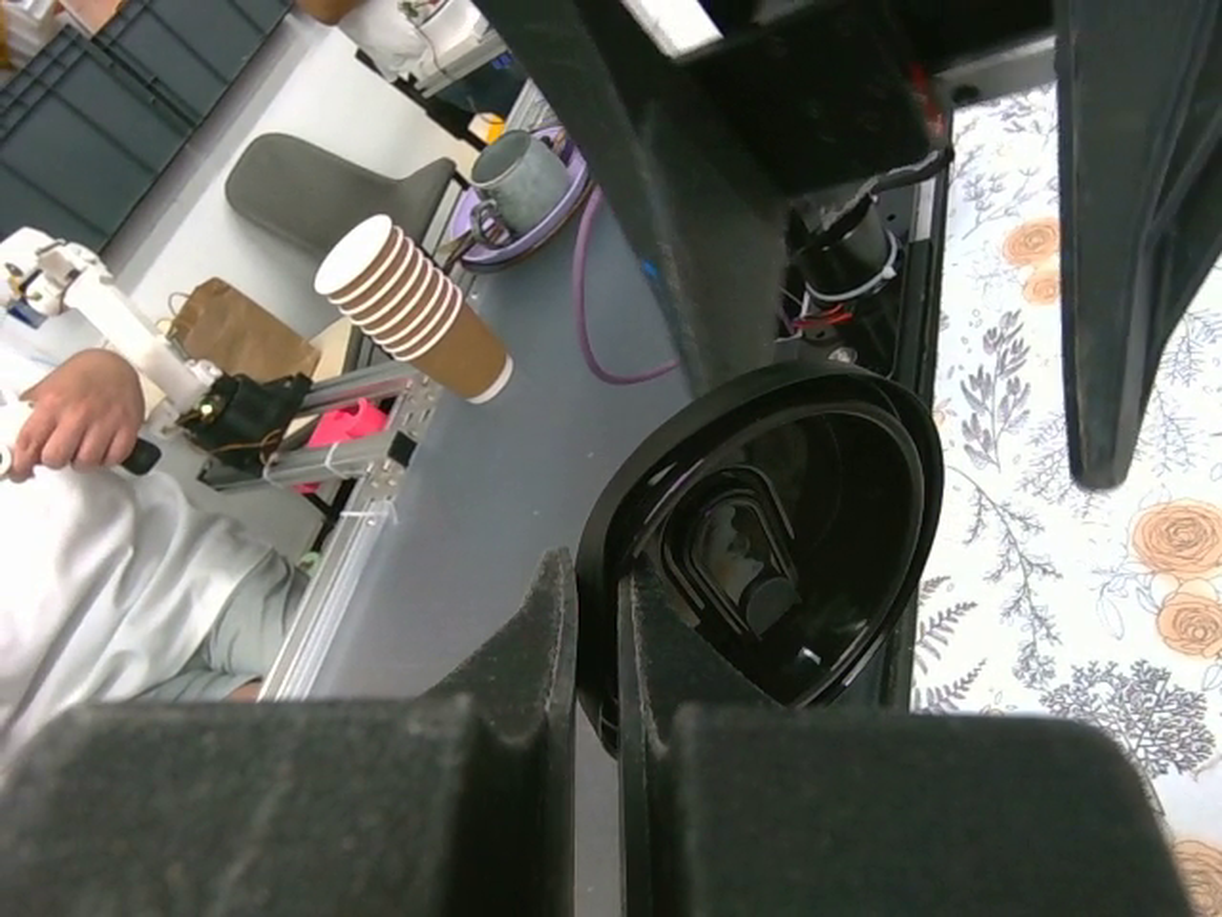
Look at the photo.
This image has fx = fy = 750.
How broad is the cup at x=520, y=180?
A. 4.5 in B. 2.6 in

A. 4.5 in

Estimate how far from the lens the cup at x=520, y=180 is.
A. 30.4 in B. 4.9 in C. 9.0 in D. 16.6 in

A. 30.4 in

